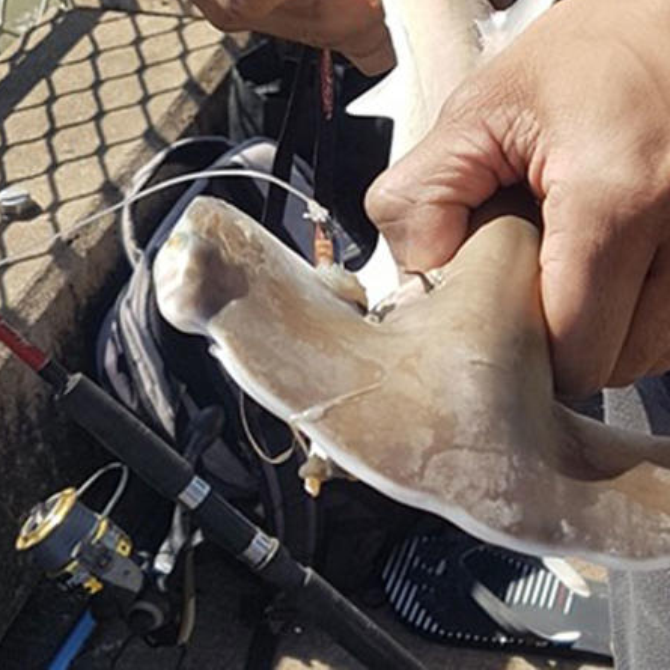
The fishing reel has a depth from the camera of 4 ft.
